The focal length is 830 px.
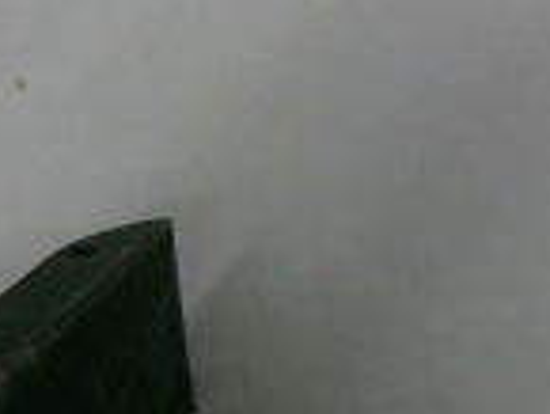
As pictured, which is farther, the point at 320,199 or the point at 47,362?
the point at 320,199

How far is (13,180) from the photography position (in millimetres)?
117

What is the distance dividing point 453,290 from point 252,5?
4.8cm

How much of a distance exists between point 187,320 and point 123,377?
0.027m

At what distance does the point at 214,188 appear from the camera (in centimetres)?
11.1

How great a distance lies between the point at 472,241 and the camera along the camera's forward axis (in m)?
0.101

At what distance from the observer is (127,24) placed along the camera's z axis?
120mm

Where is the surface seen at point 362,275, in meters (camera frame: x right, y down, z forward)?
(0.011, 0.009, 0.103)

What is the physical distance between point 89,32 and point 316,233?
0.043 metres

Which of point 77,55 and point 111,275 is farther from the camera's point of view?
point 77,55

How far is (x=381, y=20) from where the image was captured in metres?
0.112

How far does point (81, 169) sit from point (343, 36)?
3.8cm

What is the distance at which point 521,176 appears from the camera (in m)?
0.102

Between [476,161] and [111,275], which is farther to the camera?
[476,161]

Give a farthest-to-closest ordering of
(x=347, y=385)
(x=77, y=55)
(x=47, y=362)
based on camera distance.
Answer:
(x=77, y=55), (x=347, y=385), (x=47, y=362)

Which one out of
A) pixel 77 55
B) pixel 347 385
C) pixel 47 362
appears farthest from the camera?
pixel 77 55

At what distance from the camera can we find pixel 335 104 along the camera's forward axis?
110mm

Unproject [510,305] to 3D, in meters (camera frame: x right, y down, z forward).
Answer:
(0.029, 0.012, 0.098)

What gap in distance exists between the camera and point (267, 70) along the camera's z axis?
11.4 cm

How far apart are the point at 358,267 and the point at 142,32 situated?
45 millimetres

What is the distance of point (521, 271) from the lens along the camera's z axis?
9.9 cm

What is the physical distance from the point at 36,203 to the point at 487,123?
5.9 cm

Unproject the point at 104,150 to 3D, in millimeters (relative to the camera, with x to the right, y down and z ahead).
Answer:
(-21, -7, 116)
